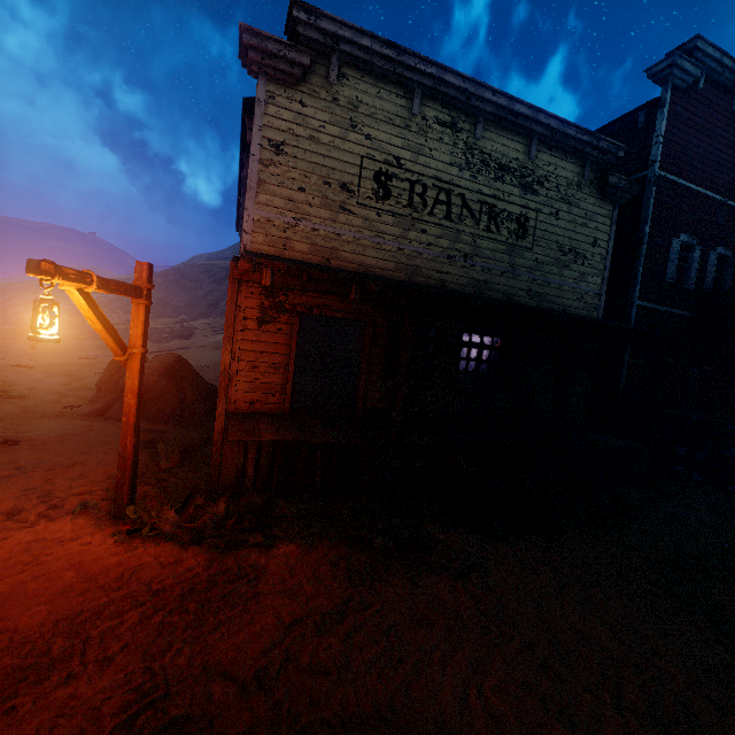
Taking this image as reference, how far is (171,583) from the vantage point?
3.79m

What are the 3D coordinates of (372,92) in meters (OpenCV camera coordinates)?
(0.11, -5.90, 7.88)

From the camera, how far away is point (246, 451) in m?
6.11

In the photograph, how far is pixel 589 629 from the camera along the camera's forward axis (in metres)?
3.85

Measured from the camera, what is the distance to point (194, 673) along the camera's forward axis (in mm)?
2846

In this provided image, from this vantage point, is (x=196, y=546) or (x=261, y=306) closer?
(x=196, y=546)

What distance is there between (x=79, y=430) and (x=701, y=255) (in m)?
18.9

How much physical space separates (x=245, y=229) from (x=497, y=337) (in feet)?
21.7

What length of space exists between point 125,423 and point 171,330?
30245 millimetres

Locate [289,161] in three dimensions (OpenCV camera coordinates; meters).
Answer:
(-1.57, -4.17, 7.44)

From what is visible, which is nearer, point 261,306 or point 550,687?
point 550,687

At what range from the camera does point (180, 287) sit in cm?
4166

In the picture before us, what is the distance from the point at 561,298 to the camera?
1027cm

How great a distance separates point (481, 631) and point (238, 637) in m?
2.33

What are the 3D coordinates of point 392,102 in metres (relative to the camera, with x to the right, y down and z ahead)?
(0.54, -5.81, 8.06)

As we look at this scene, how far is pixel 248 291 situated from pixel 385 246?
3177 millimetres

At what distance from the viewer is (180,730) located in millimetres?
2441

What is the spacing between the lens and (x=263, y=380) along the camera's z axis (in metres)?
7.66

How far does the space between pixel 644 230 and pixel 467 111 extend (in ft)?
22.7

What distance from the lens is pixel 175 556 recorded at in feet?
13.9

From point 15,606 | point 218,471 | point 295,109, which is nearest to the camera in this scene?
point 15,606

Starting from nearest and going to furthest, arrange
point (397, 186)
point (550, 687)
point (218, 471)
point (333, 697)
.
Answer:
point (333, 697) → point (550, 687) → point (218, 471) → point (397, 186)

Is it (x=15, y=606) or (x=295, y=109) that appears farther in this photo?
(x=295, y=109)
